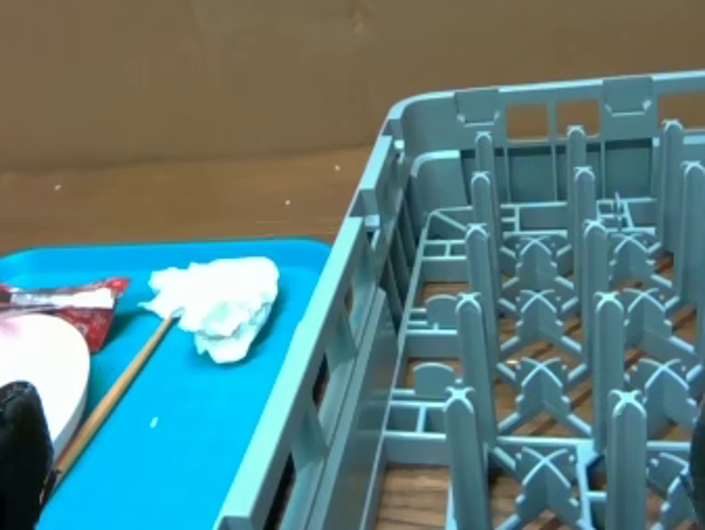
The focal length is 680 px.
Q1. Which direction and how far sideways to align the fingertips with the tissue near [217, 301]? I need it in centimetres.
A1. Best guess: 8.7 centimetres left.

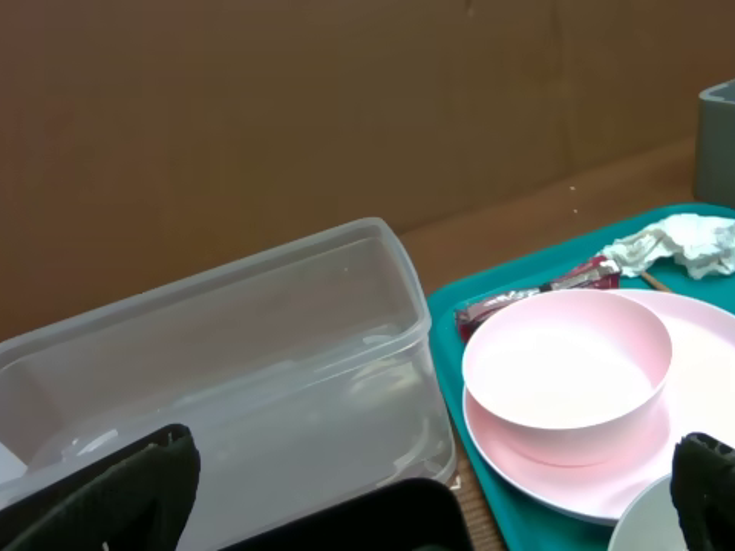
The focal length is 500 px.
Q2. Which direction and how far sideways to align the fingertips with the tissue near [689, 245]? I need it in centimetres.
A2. Best guess: 19.7 centimetres right.

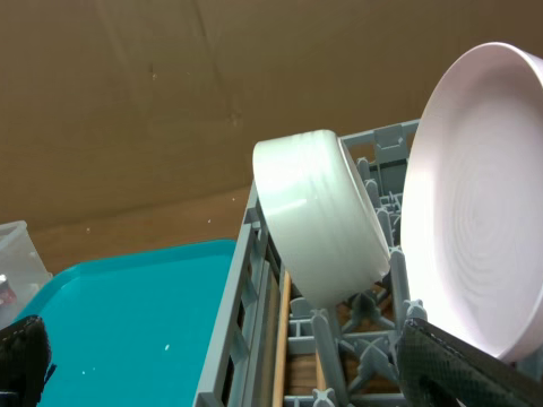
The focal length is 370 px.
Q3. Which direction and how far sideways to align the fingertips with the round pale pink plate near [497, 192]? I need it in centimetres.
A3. Best guess: 16.3 centimetres right.

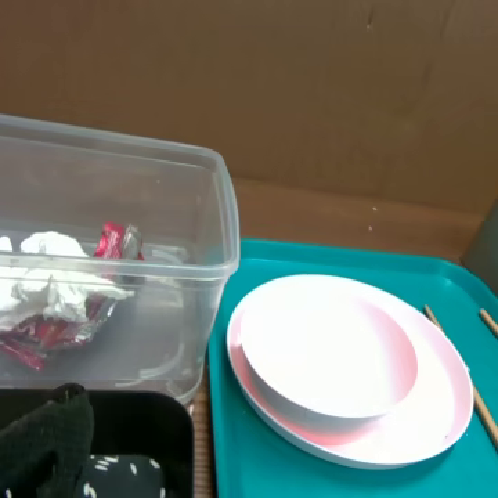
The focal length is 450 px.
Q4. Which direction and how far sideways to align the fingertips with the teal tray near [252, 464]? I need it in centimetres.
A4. Best guess: 3.2 centimetres left.

